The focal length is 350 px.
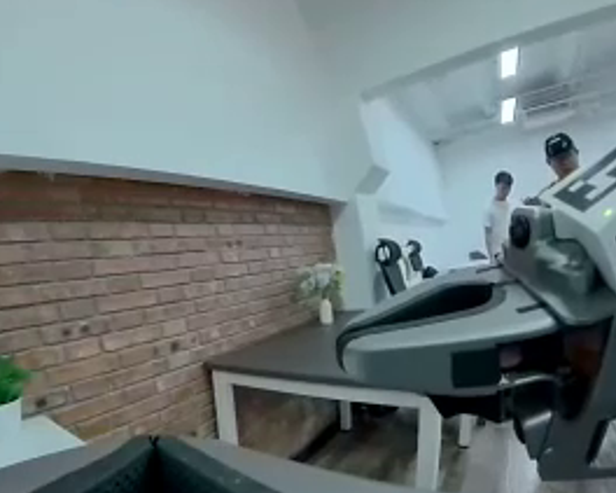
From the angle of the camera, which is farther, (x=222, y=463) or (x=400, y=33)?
(x=400, y=33)

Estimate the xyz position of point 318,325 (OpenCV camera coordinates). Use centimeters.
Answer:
(6.4, 40.6, 187.5)

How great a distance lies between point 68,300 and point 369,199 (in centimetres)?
229.5

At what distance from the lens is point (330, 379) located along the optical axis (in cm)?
103.2

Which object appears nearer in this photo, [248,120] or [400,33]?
[248,120]

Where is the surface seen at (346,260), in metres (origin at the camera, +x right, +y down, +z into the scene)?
(0.261, 0.094, 2.532)

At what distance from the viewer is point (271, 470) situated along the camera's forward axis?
0.082 m

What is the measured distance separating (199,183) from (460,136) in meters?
7.120

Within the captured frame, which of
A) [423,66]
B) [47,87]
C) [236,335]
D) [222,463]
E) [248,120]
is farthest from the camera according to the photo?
[423,66]

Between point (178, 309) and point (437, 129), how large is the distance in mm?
6969

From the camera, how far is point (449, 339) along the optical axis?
0.168 m

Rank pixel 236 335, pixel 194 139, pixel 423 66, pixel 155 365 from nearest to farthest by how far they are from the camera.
pixel 155 365, pixel 194 139, pixel 236 335, pixel 423 66

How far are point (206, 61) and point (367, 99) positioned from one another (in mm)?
1577

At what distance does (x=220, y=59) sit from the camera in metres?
1.528

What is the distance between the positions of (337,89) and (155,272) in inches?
82.81

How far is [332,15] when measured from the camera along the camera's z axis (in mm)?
2729

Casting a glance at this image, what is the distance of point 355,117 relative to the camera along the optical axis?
2.548 meters

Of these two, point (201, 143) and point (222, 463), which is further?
point (201, 143)

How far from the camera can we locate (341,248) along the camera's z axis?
8.377 ft

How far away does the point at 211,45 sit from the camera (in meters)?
1.487

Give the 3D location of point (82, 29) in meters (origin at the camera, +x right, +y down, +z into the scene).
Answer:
(-0.646, -0.732, 0.873)

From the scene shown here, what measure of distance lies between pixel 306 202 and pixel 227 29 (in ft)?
3.644

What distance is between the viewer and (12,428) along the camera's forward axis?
524 mm
